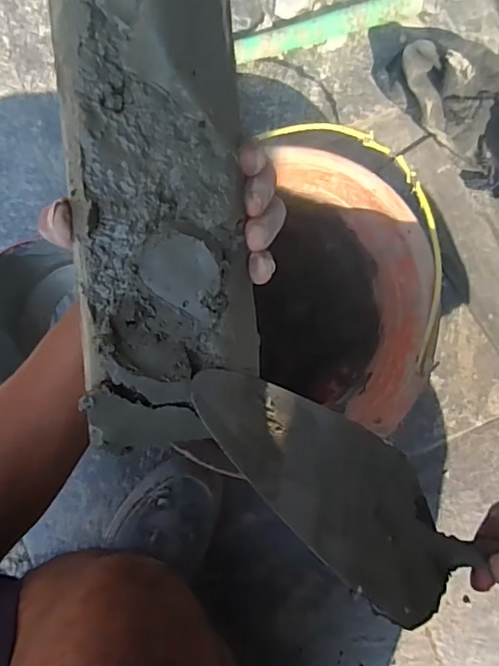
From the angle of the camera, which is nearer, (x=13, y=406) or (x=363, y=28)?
(x=13, y=406)

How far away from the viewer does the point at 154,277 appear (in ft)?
0.736

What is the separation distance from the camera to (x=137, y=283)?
0.225m

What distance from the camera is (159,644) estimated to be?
204mm

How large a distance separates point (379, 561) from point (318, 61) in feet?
1.967

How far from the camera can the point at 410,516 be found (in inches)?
10.80

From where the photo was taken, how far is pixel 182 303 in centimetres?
22.9

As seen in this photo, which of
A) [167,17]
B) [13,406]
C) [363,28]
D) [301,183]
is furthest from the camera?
[363,28]

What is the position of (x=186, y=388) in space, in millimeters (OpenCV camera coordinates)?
(-28, 24, 227)

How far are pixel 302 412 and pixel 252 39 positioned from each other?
1.685 ft

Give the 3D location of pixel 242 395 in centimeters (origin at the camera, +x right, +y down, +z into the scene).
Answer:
(-0.4, 2.9, 24.0)

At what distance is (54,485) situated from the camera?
36.5 centimetres

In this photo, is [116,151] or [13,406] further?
[13,406]

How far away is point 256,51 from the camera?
1.977ft

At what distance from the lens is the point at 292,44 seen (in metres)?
0.607

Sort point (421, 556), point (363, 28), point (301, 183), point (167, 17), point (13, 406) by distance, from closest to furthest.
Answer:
point (167, 17)
point (421, 556)
point (13, 406)
point (301, 183)
point (363, 28)

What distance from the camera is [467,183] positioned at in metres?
0.648

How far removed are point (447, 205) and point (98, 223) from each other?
1.754 feet

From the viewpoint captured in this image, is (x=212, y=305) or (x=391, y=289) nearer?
(x=212, y=305)

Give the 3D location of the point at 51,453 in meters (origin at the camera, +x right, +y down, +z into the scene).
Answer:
(-0.139, 0.084, 0.356)

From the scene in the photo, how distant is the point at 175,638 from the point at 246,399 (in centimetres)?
10.1

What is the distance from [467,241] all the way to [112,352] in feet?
1.813

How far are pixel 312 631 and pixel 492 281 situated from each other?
1.542 ft
